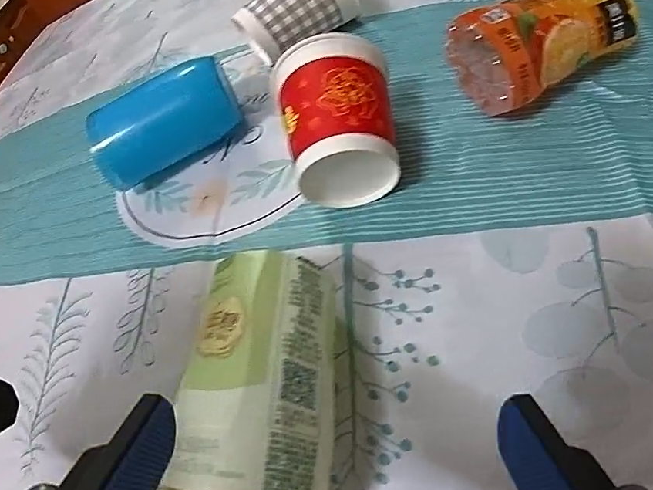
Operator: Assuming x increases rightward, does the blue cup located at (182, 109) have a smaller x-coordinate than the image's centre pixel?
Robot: Yes.
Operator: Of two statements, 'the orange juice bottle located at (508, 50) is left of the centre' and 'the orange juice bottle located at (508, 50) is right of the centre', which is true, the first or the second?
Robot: The second.
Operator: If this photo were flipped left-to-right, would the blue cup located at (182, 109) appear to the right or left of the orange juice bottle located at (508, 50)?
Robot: Right.
